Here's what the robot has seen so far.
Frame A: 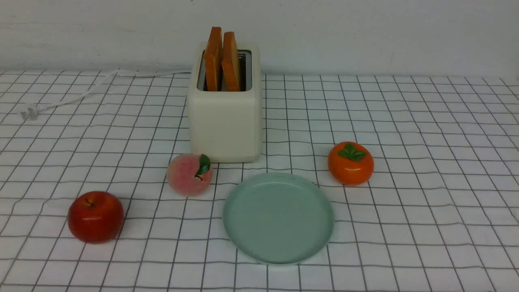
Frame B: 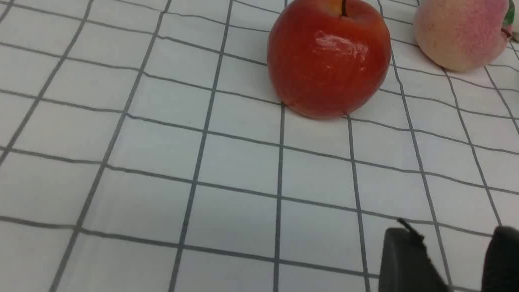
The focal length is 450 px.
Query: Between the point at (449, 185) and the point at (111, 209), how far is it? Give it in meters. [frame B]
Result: 0.206
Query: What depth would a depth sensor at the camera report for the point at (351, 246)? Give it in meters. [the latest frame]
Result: 0.236
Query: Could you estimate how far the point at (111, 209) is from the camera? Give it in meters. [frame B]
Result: 0.217
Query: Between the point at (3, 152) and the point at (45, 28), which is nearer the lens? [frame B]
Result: point at (3, 152)
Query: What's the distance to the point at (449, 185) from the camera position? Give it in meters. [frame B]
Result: 0.289
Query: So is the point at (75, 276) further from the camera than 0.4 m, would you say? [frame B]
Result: No.
